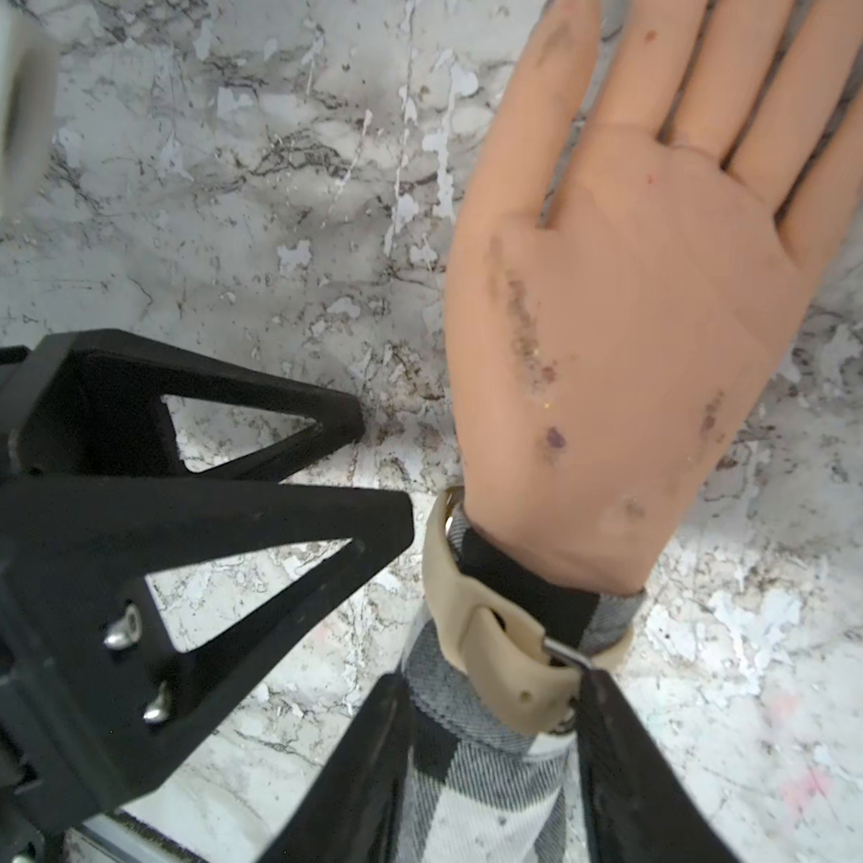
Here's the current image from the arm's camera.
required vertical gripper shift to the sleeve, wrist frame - 34 millimeters down
